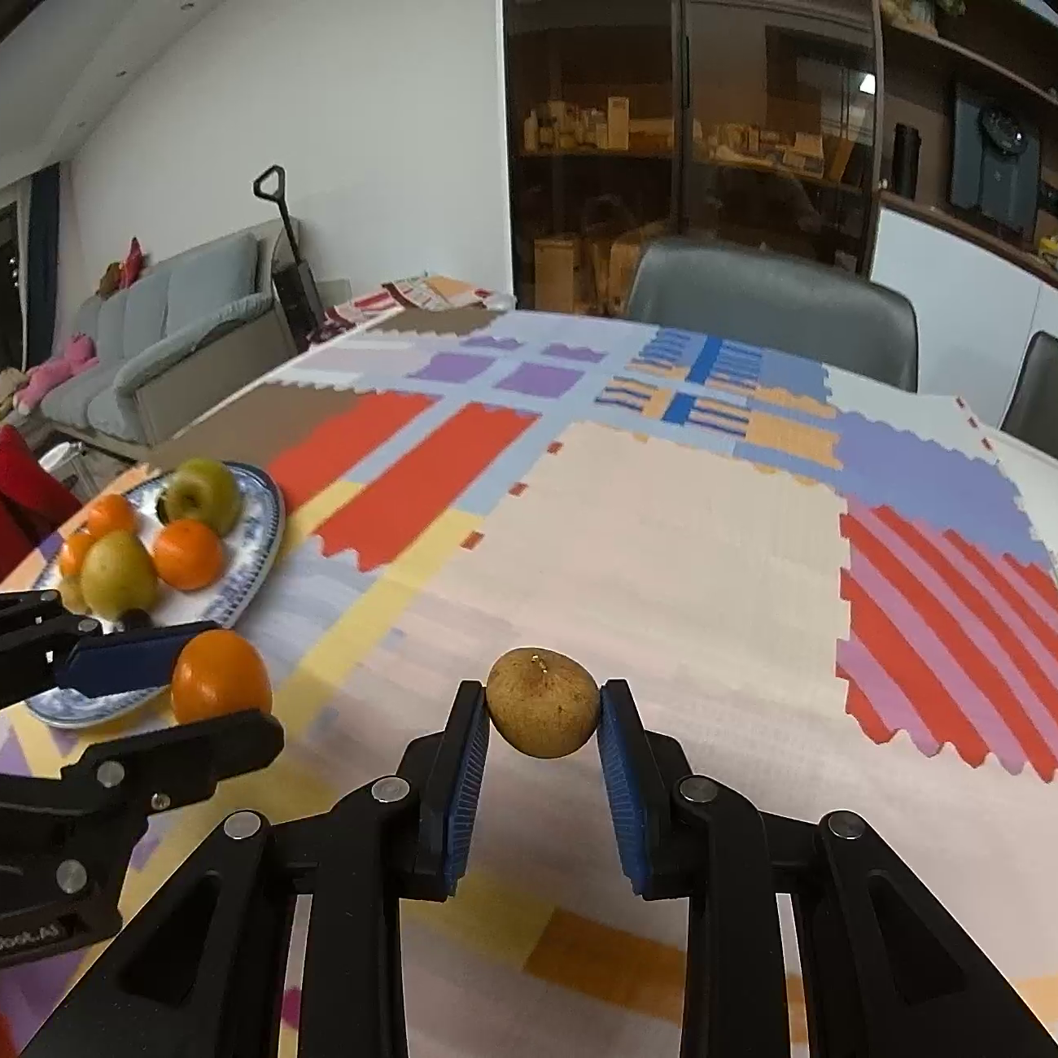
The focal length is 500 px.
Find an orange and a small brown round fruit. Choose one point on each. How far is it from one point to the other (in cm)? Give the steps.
Orange: at (220, 674), depth ≈ 10.8 cm
Small brown round fruit: at (541, 696), depth ≈ 10.5 cm
Difference in the image plane ≈ 8.3 cm
Depth difference = 10.8 - 10.5 = 0.3 cm
Straight-line distance = sqrt(difference in the image plane^2 + depth difference^2) = sqrt(8.3^2 + 0.3^2) = 8.3 cm
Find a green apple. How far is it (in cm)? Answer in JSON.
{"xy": [202, 490], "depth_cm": 23.3}
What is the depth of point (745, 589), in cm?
22.4
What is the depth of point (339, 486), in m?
0.295
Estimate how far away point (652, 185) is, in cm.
91.8
